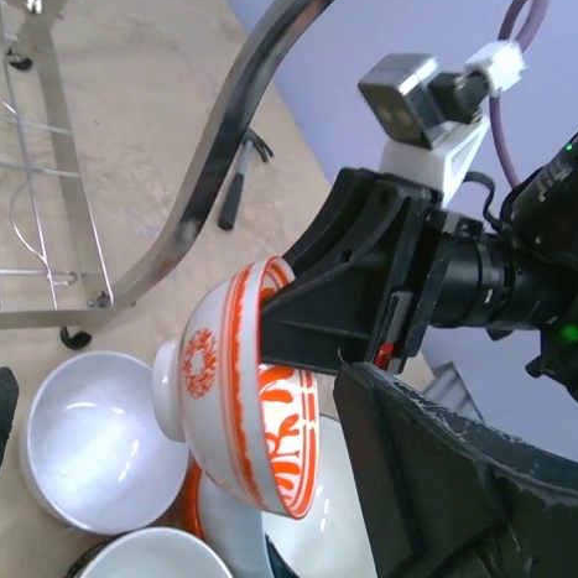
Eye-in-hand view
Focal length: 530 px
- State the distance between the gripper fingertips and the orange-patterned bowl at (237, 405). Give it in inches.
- approximately 2.3 in
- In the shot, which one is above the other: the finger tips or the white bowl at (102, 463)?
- the finger tips
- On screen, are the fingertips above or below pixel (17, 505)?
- above
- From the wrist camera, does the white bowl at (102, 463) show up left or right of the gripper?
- left
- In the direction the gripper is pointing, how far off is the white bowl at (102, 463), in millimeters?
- approximately 74 mm
